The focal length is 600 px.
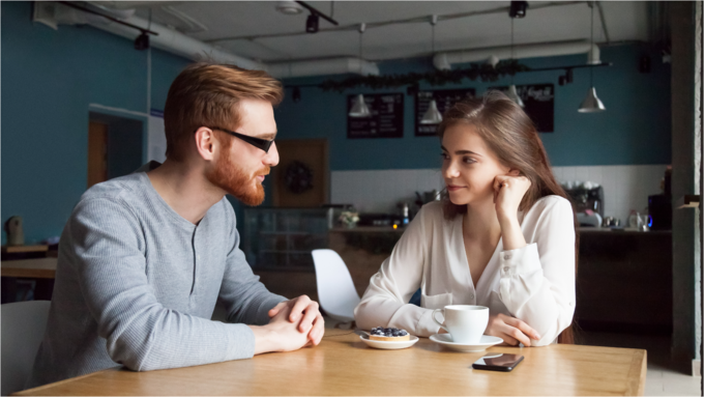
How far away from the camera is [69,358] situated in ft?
4.47

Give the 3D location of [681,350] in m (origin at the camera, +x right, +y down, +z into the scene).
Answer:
(2.30, 1.06, 4.17)

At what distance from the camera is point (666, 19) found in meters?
6.37

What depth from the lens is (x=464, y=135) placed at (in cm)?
174

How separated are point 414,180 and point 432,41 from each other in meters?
1.89

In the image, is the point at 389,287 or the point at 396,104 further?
the point at 396,104

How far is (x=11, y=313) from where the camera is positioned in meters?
1.44

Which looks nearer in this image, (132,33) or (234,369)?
(234,369)

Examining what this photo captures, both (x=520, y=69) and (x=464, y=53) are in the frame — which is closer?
(x=520, y=69)

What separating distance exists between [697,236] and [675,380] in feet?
3.27

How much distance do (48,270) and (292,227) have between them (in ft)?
11.7

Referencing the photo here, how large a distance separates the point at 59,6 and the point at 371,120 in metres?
4.26

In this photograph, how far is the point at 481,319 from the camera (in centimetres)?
125

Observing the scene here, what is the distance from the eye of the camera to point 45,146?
600 cm

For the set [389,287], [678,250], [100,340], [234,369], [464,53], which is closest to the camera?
[234,369]

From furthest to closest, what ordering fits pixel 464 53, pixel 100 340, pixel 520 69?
pixel 464 53 > pixel 520 69 > pixel 100 340

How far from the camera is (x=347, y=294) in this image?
3730mm

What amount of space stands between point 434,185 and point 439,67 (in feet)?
5.17

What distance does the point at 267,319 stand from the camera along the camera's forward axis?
1.56 m

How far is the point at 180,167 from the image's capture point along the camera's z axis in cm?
145

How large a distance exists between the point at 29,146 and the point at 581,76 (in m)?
6.36

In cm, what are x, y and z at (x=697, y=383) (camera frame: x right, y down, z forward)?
(217, 116, 376)

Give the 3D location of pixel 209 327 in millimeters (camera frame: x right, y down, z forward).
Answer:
(-276, 249, 1160)
